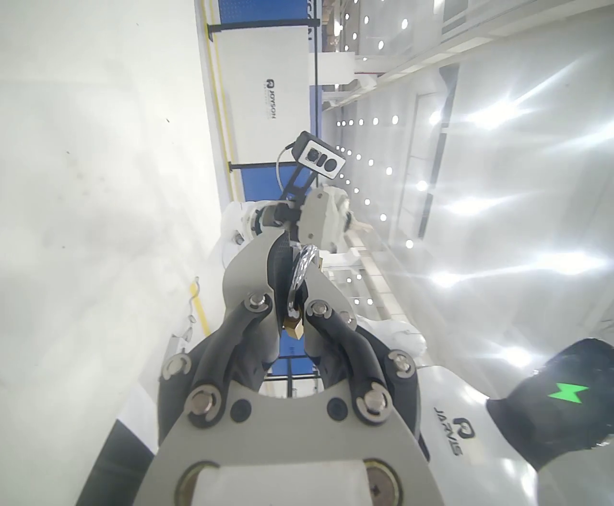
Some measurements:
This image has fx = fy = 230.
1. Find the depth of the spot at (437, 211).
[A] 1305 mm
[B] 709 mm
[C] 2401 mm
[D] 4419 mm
[D] 4419 mm
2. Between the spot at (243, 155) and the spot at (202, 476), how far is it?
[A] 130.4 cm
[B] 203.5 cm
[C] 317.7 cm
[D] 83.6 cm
[C] 317.7 cm
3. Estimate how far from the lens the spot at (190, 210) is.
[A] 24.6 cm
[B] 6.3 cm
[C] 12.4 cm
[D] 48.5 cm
[D] 48.5 cm
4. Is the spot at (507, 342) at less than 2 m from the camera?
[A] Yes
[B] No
[B] No
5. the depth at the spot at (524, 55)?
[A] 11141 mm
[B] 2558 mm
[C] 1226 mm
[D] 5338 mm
[B] 2558 mm
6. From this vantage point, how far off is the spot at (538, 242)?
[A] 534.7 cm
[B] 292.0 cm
[B] 292.0 cm
